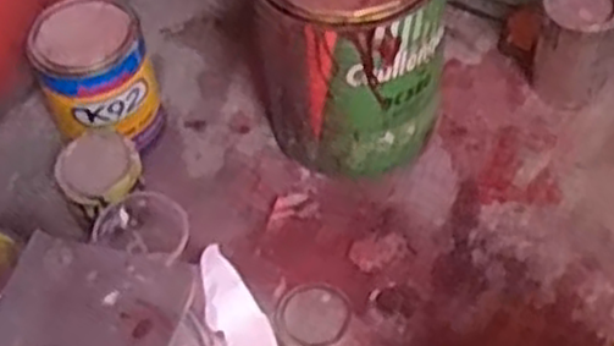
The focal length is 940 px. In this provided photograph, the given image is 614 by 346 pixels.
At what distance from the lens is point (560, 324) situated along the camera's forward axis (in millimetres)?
796

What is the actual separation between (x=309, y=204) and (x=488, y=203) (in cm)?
16.5

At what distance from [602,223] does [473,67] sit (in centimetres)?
22.4

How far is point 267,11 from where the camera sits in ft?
2.58

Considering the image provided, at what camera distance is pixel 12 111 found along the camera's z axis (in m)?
0.99

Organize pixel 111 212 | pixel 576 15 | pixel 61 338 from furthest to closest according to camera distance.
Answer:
pixel 576 15 → pixel 111 212 → pixel 61 338

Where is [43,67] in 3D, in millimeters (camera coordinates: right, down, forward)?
(-239, -95, 848)

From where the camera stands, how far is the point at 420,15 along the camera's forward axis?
2.583 feet

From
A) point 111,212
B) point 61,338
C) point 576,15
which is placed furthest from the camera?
point 576,15

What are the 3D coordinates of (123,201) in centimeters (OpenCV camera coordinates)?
(-16.0, 2.5, 82.0)

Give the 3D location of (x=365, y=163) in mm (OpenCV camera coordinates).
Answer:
(55, -9, 891)

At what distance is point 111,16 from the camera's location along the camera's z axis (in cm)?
88.1

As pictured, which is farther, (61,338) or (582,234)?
(582,234)

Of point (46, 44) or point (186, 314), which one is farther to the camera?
point (46, 44)

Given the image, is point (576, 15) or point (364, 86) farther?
point (576, 15)

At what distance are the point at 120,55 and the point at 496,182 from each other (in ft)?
1.21

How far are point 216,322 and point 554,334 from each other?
28.3cm

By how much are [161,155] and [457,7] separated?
37.1 centimetres

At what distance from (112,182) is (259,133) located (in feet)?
0.61

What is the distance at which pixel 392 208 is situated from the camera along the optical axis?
88.2cm

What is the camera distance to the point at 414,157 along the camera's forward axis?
0.92m

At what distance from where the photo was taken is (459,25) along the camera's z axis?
1.04 m

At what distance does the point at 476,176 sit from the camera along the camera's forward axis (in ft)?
2.97
